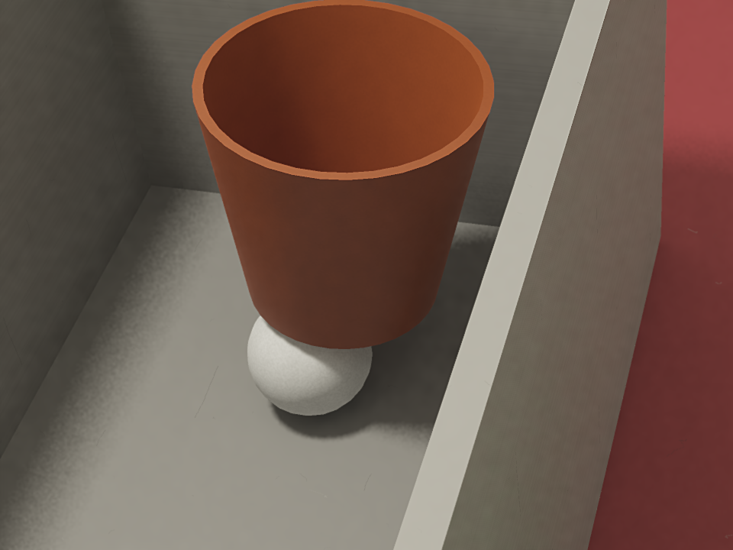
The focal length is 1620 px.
Given the cup located at (343, 118) and pixel (549, 476), return the one closer to the camera.
Pixel (549, 476) is nearer the lens.

farther from camera: pixel (523, 280) or pixel (309, 122)?
Pixel (309, 122) sits farther back.

Find the depth of pixel (485, 7).
Pixel (485, 7) sits about 51.2 cm away.

please estimate depth for pixel (489, 452)
About 31.4 cm.

I'm trying to tell which is farther from the camera, pixel (552, 230) or pixel (292, 53).
I think pixel (292, 53).

